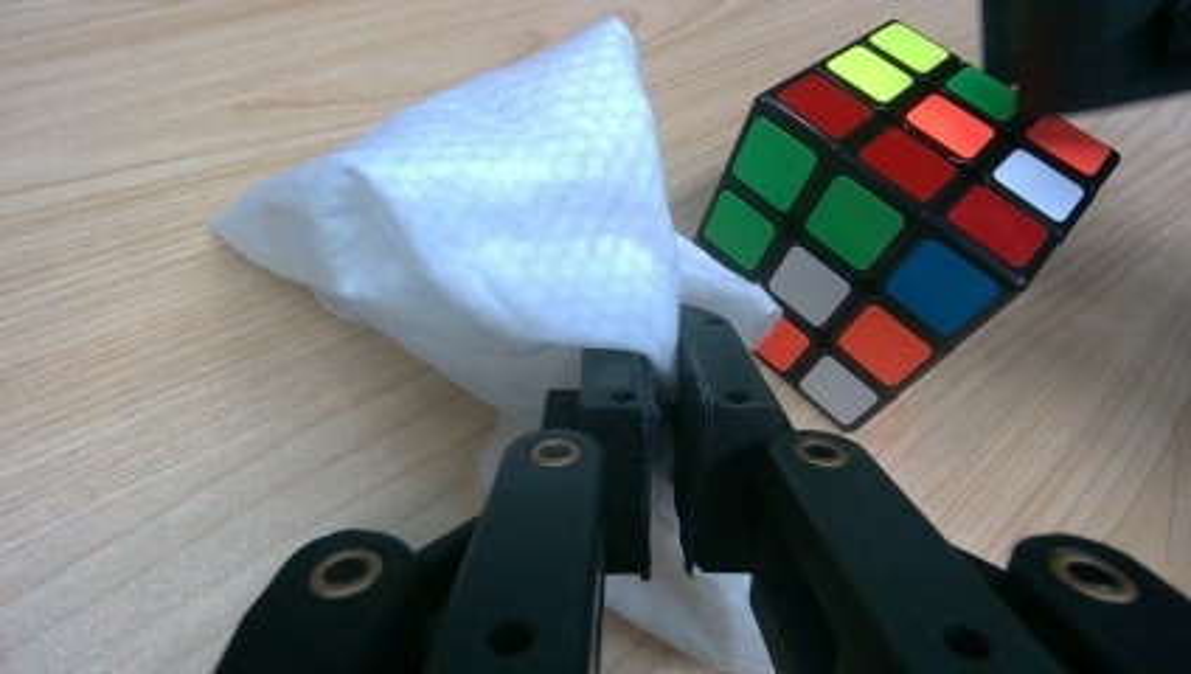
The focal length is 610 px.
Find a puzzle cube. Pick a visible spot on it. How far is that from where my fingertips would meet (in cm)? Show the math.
Where the fingertips would meet: at (647, 378), depth ≈ 11.4 cm
Puzzle cube: at (903, 195), depth ≈ 10.4 cm
Ahead = object depth − fingertip depth = 10.4 − 11.4 = -1.0 cm
Right of the fingertips ≈ 4.3 cm
Down from the fingertips ≈ -3.2 cm
Straight-line distance = √(ahead² + right² + down²) = √((-1.0)² + 4.3² + (-3.2)²) = 5.5 cm
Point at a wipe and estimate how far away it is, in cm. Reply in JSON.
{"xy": [473, 231], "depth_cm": 7.5}
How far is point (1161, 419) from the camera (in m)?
0.16
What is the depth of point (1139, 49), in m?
0.10
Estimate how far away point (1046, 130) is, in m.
0.12
